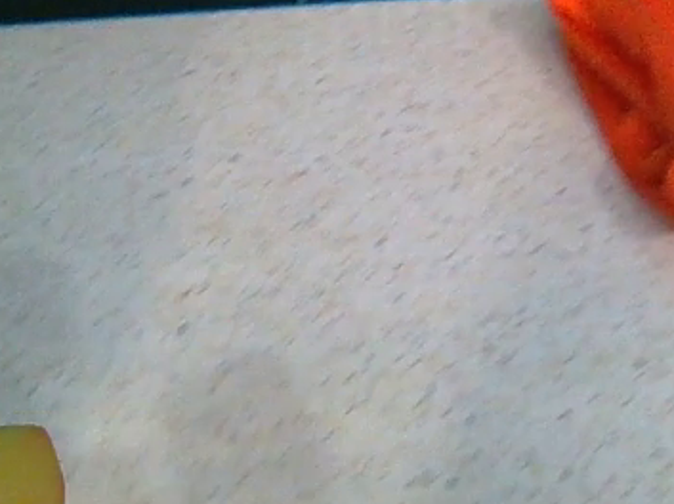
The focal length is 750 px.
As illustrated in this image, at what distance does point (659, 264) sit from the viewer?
0.320m

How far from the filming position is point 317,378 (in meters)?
0.303

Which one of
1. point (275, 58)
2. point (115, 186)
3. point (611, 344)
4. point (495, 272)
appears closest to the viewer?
point (611, 344)

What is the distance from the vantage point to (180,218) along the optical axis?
1.204ft

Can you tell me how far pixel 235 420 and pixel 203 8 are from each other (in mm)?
314

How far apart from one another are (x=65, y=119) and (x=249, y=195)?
0.418 ft

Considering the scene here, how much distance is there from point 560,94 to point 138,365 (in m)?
0.258

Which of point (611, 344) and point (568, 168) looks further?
point (568, 168)

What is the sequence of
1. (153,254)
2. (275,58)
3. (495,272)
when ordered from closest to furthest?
(495,272)
(153,254)
(275,58)

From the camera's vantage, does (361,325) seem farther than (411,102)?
No

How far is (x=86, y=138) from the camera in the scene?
0.411m

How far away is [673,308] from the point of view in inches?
11.99

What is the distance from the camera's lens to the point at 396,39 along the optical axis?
1.464 ft

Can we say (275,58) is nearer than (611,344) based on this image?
No

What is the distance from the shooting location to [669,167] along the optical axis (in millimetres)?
315

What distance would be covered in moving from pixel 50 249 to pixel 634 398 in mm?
267

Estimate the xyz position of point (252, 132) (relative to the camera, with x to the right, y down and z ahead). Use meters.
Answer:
(-0.044, -0.064, 0.403)

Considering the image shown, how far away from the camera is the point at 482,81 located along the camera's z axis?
0.413 m

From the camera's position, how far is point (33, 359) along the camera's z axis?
32.3 centimetres

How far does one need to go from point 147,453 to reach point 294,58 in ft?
0.814

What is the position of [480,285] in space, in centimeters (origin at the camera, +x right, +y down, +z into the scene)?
(6.3, 1.4, 32.4)

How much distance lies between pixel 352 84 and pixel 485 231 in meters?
0.131

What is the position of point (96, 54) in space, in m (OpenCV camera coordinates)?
(-0.146, -0.121, 0.463)
